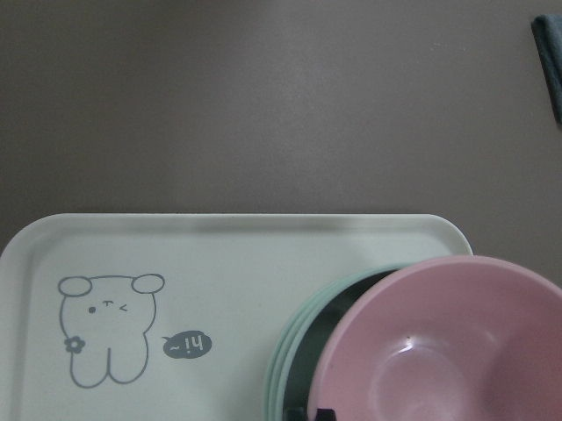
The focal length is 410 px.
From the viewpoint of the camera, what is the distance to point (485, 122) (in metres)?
0.352

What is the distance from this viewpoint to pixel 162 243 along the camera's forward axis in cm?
25.8

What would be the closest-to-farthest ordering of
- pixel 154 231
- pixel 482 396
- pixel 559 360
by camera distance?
pixel 559 360
pixel 482 396
pixel 154 231

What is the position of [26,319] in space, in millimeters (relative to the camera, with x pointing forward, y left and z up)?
(229, 143, -60)

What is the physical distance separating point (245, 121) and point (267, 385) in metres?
0.179

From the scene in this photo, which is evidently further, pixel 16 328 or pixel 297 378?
pixel 16 328

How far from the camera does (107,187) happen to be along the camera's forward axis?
261 millimetres

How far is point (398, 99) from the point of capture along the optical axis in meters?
0.335

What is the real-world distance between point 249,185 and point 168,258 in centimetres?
7.4

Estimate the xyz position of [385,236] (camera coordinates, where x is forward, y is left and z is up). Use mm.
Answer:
(298, -76, -17)

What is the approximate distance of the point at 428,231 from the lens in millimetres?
306

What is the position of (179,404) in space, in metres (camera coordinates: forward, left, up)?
(0.236, 0.059, -0.111)

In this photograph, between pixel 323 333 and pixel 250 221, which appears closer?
pixel 323 333

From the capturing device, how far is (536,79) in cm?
38.1

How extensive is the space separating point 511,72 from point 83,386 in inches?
16.59

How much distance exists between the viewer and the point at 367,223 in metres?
0.295

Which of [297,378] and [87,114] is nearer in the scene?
[297,378]

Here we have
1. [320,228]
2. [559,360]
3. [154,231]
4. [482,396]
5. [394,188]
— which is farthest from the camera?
[394,188]

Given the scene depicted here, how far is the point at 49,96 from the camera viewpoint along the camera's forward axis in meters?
0.268

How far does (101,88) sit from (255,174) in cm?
12.0

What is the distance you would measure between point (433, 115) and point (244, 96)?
158 mm

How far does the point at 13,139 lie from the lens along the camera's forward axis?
0.837 ft

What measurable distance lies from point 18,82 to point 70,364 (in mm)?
182
